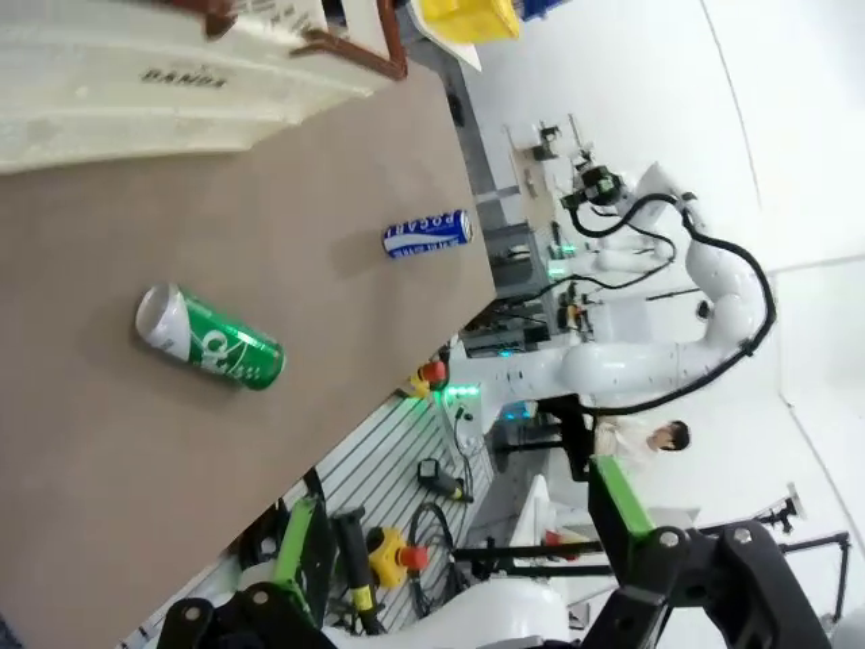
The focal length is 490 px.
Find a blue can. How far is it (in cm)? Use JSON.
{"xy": [427, 234], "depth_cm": 71.7}
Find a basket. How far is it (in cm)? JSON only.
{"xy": [162, 76], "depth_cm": 23.7}
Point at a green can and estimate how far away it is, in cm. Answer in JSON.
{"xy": [208, 340], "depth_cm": 36.0}
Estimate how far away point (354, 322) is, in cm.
64.5
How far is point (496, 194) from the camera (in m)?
2.83
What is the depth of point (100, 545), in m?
0.28
